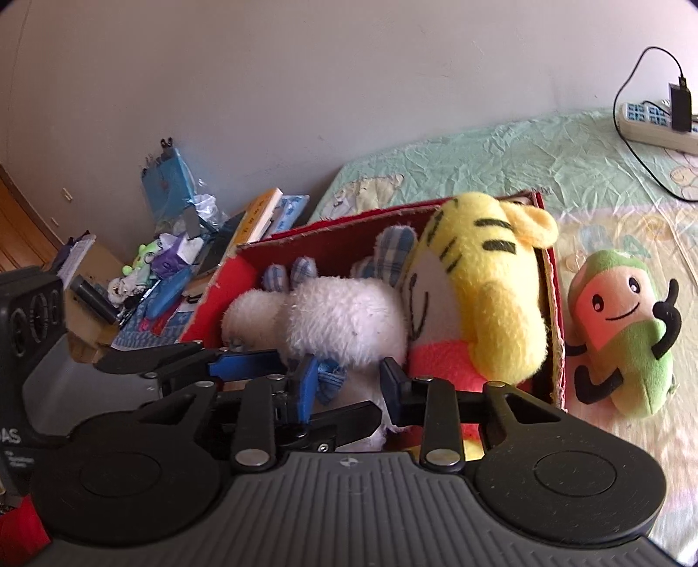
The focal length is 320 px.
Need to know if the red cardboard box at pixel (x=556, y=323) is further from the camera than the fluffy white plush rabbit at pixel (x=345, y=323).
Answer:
Nope.
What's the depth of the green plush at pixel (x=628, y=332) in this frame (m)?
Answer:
Around 0.154 m.
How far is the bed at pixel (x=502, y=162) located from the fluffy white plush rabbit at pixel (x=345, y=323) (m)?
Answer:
About 0.421 m.
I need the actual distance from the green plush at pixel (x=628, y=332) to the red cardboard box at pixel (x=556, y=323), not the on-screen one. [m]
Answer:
Estimated: 0.095 m.
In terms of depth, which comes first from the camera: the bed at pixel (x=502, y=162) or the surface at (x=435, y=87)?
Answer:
The bed at pixel (x=502, y=162).
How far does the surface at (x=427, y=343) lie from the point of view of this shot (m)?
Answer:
The surface at (x=427, y=343) sits about 0.160 m away.
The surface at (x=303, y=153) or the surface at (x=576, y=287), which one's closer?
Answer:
The surface at (x=576, y=287), I think.
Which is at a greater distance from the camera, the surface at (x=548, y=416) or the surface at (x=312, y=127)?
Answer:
The surface at (x=312, y=127), it's more distant.
